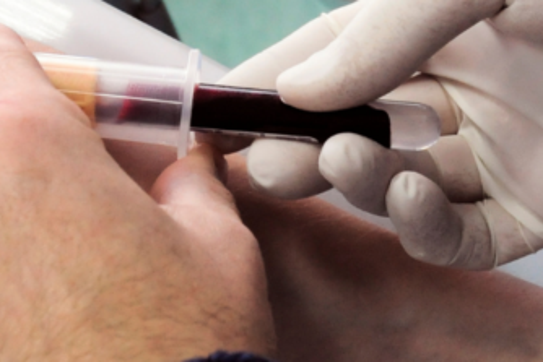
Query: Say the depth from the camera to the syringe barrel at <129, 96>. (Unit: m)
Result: 0.319 meters.
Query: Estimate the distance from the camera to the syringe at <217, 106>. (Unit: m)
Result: 0.322 meters.
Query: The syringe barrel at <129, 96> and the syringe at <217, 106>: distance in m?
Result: 0.026 meters.
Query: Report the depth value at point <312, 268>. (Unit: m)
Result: 0.390 meters.
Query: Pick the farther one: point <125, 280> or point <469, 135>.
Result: Point <469, 135>.
